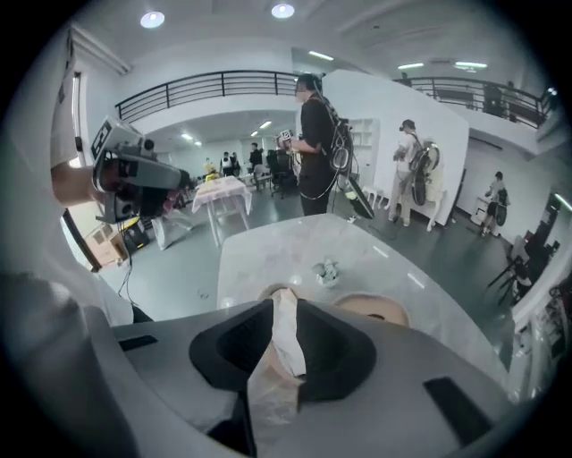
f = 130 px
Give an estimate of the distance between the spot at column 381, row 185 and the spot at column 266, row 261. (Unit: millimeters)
3392 mm
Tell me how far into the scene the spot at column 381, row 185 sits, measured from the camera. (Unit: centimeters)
268.5 cm
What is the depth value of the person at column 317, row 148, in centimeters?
82.4 cm
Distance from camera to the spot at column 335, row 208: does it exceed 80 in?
yes
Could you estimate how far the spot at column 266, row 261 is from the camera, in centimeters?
47.1 cm
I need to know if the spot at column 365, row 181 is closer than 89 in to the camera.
no
